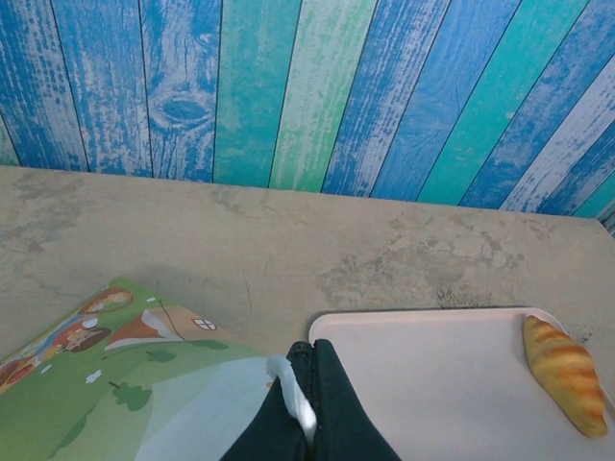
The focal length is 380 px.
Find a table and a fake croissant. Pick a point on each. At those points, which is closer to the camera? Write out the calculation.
Table: at (288, 240), depth ~ 55.9 cm
Fake croissant: at (567, 375), depth ~ 45.1 cm
Comparison: 45.1 < 55.9
Closer: fake croissant
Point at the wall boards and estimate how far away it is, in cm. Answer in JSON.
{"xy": [288, 86], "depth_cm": 53.6}
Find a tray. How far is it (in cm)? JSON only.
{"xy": [432, 384], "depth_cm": 44.7}
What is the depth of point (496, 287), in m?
0.583
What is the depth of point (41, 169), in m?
0.551
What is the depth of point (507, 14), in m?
0.500
